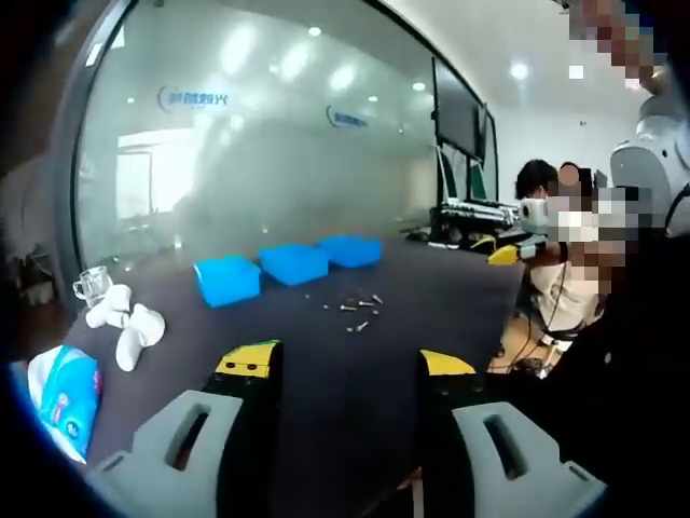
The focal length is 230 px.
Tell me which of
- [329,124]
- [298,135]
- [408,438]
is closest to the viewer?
[408,438]

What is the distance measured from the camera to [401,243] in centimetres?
90.4

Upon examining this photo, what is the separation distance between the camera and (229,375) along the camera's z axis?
0.08 m

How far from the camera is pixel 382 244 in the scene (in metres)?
0.89

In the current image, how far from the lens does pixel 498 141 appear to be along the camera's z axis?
321.6 centimetres

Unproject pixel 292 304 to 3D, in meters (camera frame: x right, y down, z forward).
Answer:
(-0.110, 0.096, 0.411)

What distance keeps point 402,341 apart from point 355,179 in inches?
31.36

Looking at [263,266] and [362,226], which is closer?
[263,266]

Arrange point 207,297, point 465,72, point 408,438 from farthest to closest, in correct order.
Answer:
point 465,72 → point 207,297 → point 408,438

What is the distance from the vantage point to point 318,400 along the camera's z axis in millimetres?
194

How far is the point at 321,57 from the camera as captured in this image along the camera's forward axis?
69.5 centimetres

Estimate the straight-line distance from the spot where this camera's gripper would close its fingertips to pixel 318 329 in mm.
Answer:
220

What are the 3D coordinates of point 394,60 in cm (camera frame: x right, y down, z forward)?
(25.0, -113.4, 98.1)

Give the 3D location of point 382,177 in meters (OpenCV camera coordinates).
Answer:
(0.149, -0.370, 1.073)

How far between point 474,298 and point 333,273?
1.116 feet

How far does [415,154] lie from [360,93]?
0.53m

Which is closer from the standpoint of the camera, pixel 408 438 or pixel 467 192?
pixel 408 438

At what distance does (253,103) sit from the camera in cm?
58.7

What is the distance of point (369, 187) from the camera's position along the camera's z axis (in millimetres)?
1024

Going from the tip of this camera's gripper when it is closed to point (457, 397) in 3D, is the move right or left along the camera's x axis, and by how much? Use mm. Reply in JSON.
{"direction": "right", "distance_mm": 42}

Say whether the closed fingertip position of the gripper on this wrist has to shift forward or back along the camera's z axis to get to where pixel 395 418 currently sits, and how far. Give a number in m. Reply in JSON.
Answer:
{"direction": "forward", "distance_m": 0.045}

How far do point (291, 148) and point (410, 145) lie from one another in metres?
0.77

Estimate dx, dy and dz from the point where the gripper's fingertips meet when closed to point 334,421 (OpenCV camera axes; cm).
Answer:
(-1.3, 10.4, 4.5)

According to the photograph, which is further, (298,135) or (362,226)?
(362,226)

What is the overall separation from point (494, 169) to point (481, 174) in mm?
2820

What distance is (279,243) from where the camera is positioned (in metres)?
0.77

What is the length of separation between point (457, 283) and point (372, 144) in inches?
30.95
